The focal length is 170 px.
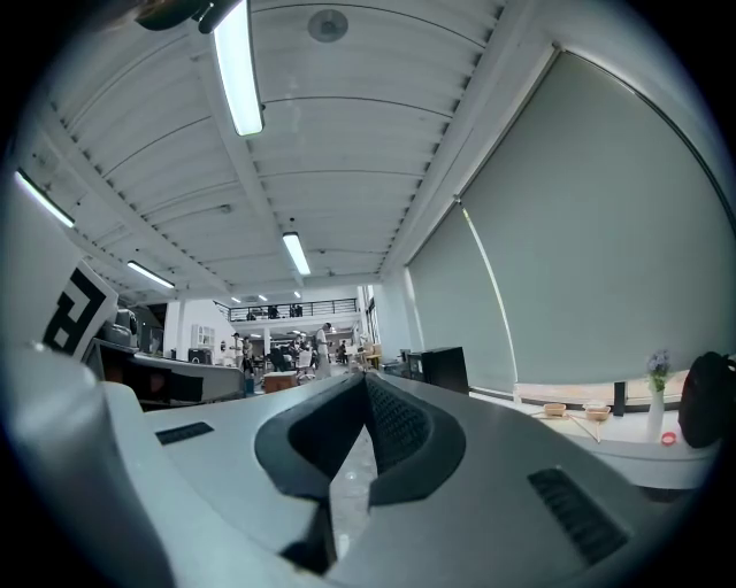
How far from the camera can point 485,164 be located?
118.9 cm

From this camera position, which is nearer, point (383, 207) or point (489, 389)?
point (489, 389)

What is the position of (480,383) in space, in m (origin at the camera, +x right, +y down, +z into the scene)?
(1.220, 1.007, 1.554)

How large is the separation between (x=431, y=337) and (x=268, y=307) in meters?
4.798

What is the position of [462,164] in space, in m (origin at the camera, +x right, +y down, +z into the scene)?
(0.907, -1.198, 1.313)

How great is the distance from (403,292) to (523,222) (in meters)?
2.310

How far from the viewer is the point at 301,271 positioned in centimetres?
285.0

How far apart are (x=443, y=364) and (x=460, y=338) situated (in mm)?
773

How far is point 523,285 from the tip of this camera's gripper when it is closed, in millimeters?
1552

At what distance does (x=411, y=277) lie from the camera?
3169 millimetres

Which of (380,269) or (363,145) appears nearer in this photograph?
(363,145)

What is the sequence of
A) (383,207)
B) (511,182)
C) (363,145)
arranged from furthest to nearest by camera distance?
1. (383,207)
2. (363,145)
3. (511,182)

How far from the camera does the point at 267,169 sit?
1352 millimetres

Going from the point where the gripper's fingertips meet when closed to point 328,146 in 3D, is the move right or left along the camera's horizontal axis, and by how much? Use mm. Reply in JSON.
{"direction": "left", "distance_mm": 347}

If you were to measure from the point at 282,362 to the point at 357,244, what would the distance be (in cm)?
340.7

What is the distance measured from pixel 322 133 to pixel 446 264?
1955mm

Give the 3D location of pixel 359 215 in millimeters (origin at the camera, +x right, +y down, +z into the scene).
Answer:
(-112, -1034, 2271)

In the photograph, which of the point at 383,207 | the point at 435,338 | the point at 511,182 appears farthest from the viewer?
the point at 435,338

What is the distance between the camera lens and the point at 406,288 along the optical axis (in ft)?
10.448

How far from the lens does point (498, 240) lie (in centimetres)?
126.1

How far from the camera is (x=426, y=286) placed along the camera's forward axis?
2.662 metres

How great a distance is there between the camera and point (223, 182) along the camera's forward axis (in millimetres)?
1304

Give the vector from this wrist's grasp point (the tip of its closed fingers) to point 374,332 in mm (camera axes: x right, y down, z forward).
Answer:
(205, 1177, 4853)

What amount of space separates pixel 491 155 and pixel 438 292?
5.675ft

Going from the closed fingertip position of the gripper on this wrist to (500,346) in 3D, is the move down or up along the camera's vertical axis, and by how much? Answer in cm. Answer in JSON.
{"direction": "down", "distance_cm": 45.8}

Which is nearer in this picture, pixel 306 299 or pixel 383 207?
pixel 383 207

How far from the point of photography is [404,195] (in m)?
2.034
